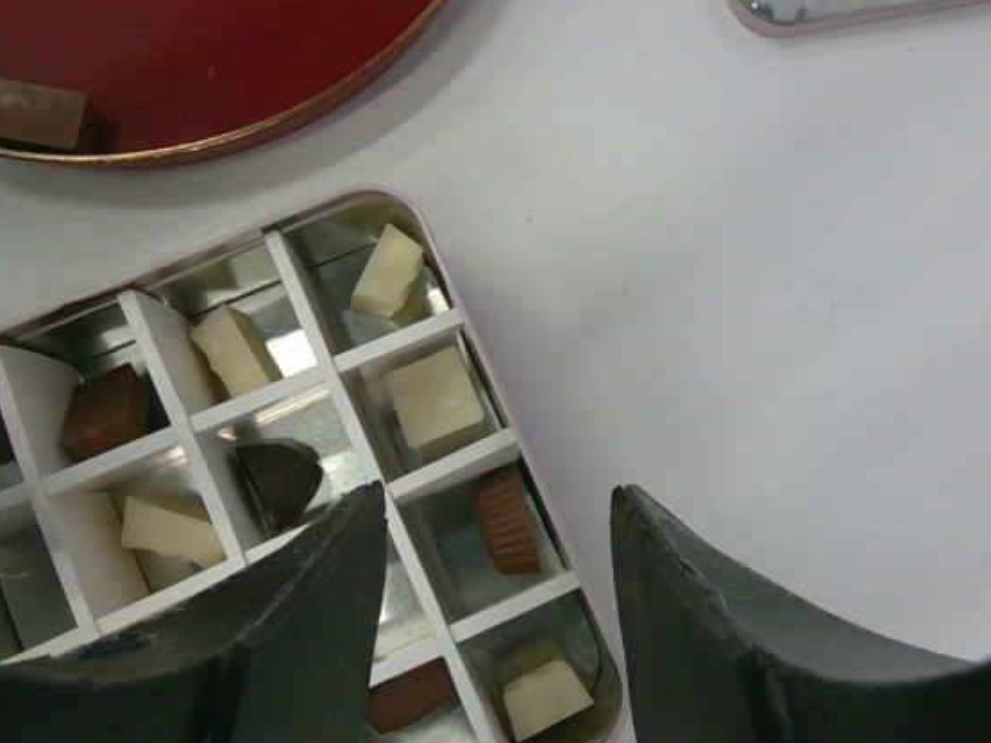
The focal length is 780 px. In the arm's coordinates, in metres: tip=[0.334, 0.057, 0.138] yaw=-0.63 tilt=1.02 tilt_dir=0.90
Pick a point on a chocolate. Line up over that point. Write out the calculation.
Chocolate: pixel (110, 400)
Where the gripper would land: (475, 506)
Error right in the image ≈ -0.117 m
Error up in the image ≈ 0.033 m
Image right, in the arm's axes = (cos(yaw), sin(yaw)) = (cos(-0.63), sin(-0.63)) = (0.808, -0.589)
Image up, in the arm's axes = (-sin(yaw), cos(yaw)) = (0.589, 0.808)
Move = error right × image right + error up × image up = -0.117 × (0.808, -0.589) + 0.033 × (0.589, 0.808) = (-0.075, 0.096) m
Goal = tip + move = (0.334, 0.057) + (-0.075, 0.096) = (0.259, 0.153) m
Distance to move = √((-0.075)² + 0.096²) = 0.122 m
Lined up before moving (within 0.02 m)? 0.122 ≥ 0.02, so no
